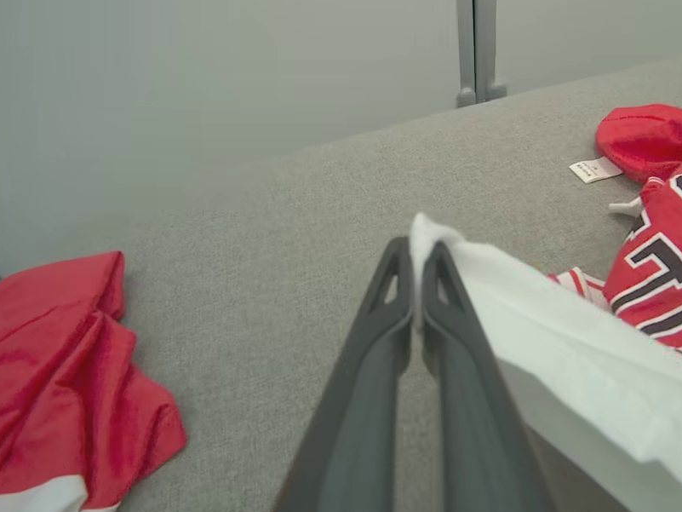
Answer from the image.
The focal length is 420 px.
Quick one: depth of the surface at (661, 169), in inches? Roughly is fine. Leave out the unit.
10
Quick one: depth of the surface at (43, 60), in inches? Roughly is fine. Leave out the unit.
26
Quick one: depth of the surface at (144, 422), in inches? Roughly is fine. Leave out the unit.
9
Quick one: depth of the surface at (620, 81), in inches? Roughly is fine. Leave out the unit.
16
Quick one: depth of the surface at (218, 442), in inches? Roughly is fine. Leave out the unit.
9
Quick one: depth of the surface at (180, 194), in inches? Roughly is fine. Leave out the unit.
17
